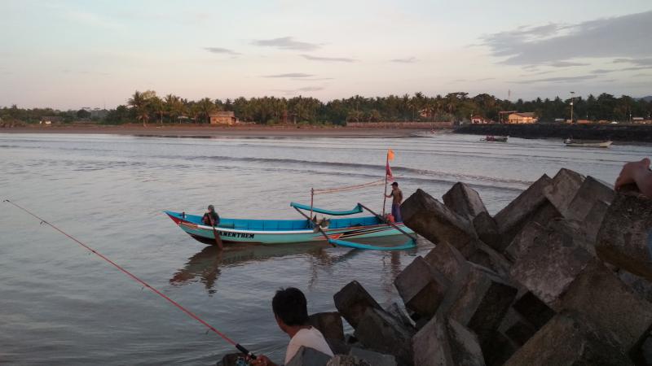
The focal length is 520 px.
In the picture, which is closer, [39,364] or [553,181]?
[553,181]

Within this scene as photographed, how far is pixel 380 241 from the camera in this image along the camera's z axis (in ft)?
54.2

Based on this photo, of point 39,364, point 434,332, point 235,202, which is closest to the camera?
point 434,332

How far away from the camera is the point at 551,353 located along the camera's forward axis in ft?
9.70

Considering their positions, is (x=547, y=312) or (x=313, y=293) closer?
(x=547, y=312)

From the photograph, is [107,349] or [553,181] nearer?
[553,181]

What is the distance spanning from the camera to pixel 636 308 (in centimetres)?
335

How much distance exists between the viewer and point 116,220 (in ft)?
58.5

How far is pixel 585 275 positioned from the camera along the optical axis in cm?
342

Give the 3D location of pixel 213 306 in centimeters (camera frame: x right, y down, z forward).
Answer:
(-209, 229, 971)

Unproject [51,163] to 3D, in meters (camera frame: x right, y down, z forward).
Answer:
(-20.00, -1.46, 38.19)

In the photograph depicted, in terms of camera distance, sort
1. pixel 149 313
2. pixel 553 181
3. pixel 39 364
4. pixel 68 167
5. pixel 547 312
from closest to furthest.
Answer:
pixel 547 312 → pixel 553 181 → pixel 39 364 → pixel 149 313 → pixel 68 167

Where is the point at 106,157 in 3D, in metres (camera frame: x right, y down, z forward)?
(-18.72, -2.19, 44.62)

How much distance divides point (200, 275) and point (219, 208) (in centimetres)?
894

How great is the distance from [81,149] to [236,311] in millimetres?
50990

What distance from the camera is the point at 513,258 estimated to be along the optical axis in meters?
4.93

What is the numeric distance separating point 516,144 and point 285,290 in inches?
2978

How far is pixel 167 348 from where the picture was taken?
7.80 meters

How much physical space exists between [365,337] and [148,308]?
19.7 ft

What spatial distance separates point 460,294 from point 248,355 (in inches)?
77.7

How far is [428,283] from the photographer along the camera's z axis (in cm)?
509

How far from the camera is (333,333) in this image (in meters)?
5.33

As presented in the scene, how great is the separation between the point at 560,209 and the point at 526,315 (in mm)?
1561
